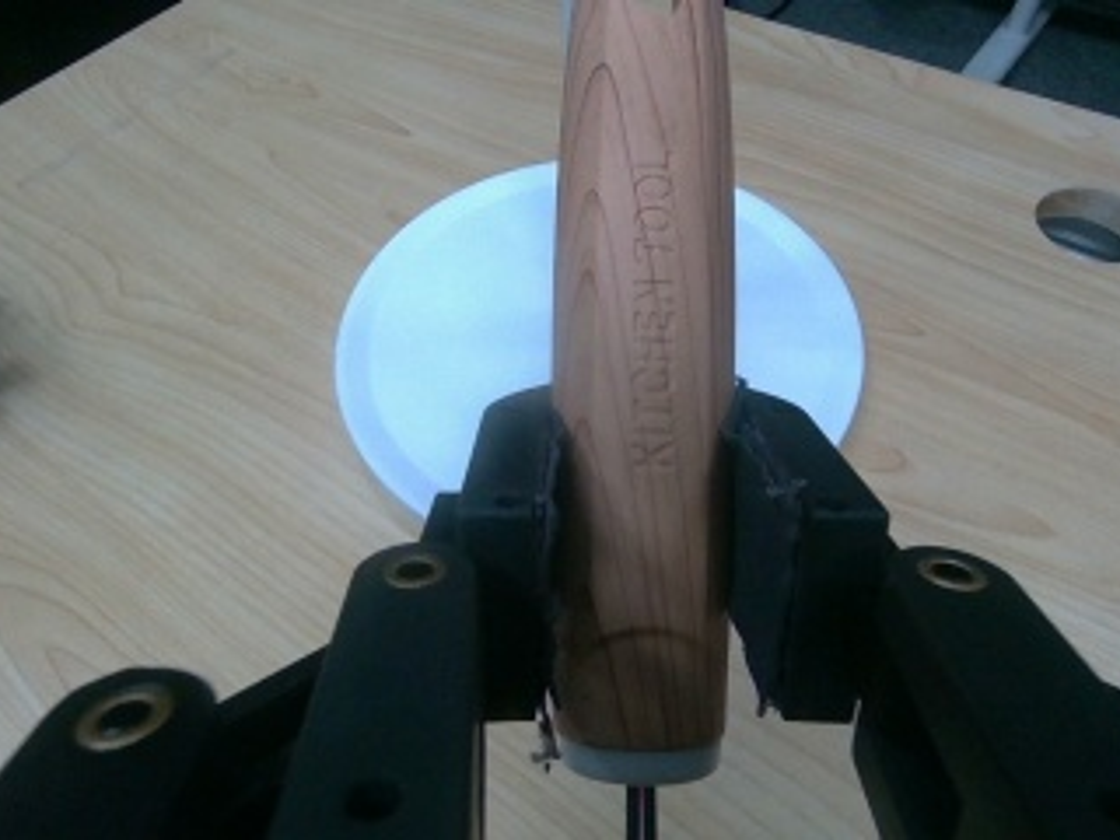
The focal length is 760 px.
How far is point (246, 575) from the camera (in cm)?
26.8
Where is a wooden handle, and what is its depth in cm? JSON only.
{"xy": [642, 271], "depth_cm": 9.4}
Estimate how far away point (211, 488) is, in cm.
29.0
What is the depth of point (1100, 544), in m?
0.254
